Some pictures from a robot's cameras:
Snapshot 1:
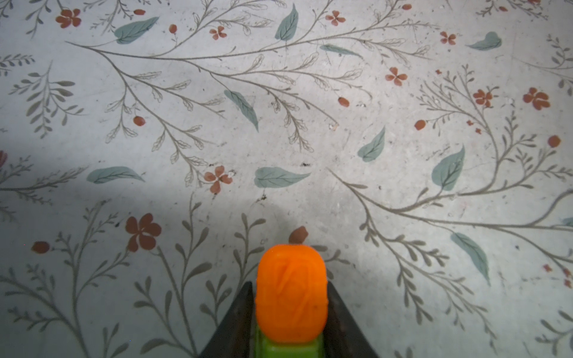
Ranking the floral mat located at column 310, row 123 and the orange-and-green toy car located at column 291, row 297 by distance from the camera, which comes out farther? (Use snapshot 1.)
The floral mat
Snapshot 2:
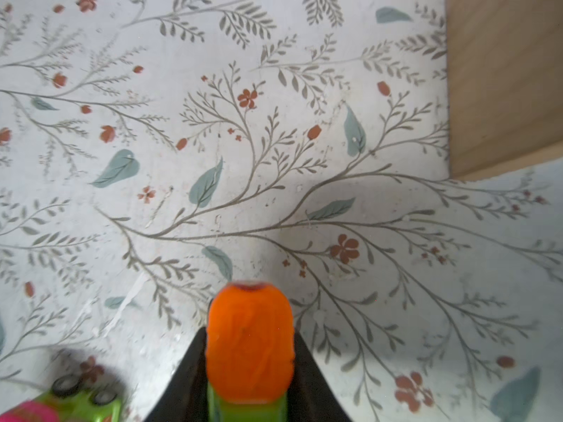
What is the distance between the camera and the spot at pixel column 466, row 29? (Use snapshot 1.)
15.0 cm
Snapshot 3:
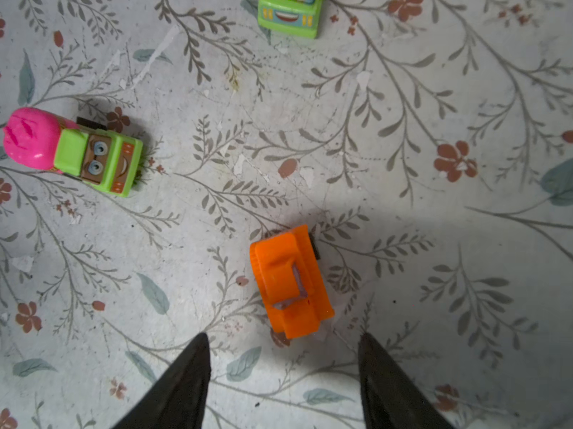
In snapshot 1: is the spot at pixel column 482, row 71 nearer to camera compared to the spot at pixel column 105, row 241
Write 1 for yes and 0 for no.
0
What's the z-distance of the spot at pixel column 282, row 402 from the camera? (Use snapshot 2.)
6.9 cm
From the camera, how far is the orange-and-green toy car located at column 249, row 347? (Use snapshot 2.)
6.5 cm
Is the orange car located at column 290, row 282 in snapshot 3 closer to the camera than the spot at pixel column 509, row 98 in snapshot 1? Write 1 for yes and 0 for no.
1
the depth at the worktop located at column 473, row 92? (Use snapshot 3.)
11.3 cm
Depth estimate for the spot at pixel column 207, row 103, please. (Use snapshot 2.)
14.9 cm
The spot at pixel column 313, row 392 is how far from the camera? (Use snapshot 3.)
12.4 cm
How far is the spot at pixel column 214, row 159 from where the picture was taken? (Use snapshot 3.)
12.9 cm
